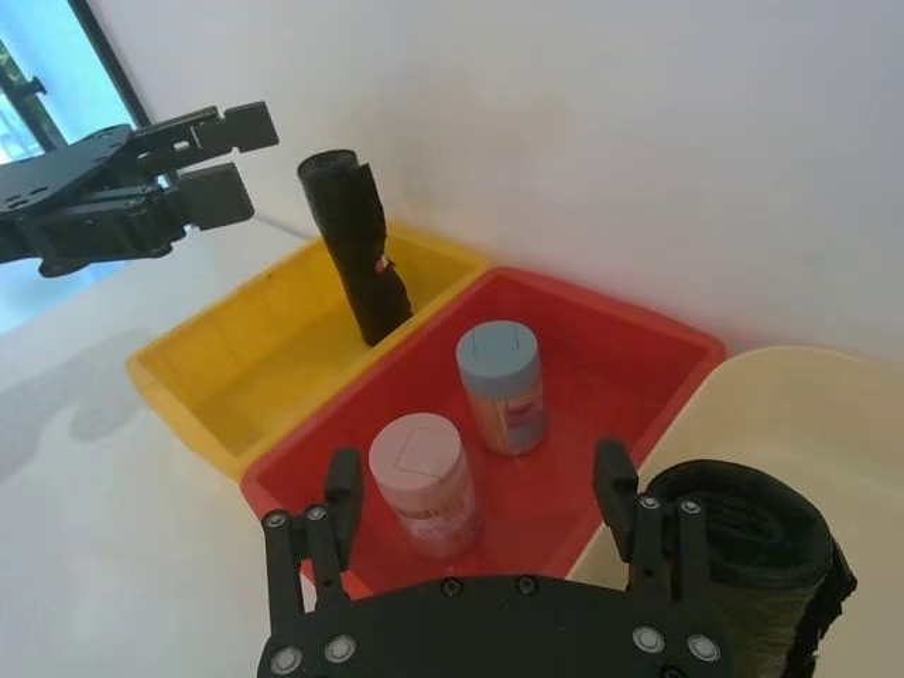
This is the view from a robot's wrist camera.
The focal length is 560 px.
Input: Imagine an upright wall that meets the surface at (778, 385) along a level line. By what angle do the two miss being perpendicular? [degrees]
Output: 82
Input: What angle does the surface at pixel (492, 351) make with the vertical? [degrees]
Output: 87
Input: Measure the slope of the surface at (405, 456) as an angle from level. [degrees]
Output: 1
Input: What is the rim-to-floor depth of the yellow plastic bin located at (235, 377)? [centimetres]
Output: 7
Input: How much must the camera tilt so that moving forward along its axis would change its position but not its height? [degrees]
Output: 41
